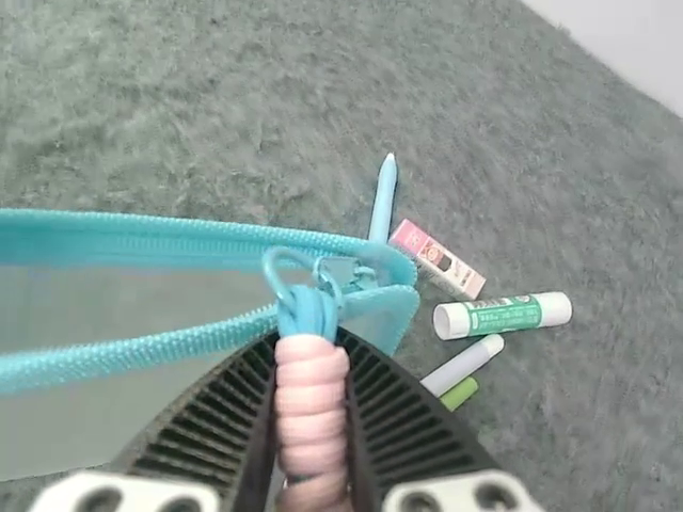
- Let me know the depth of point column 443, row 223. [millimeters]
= 299
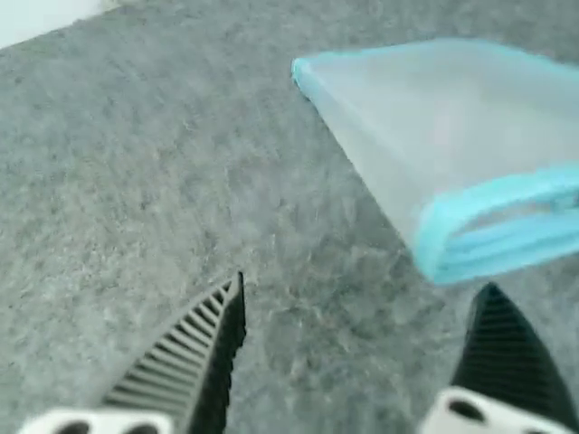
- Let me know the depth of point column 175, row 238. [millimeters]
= 225
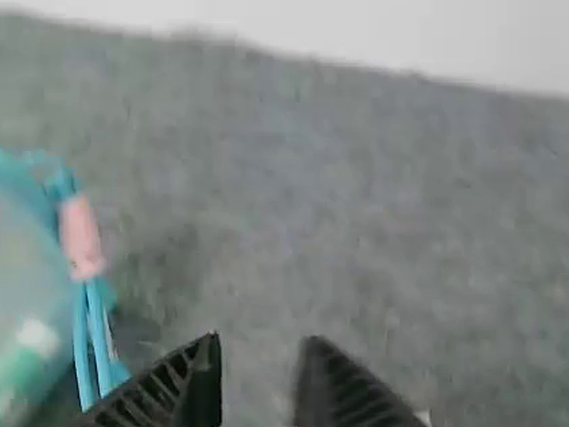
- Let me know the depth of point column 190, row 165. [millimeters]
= 512
